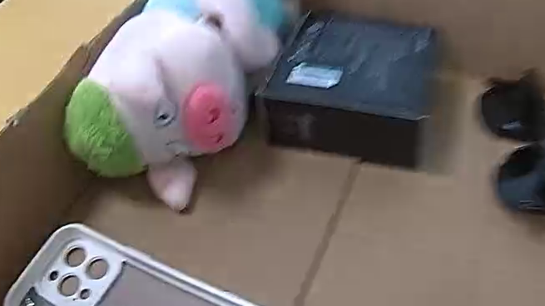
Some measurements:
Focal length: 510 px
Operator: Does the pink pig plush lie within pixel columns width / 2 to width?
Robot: No
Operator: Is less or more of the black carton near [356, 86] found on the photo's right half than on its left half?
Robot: More
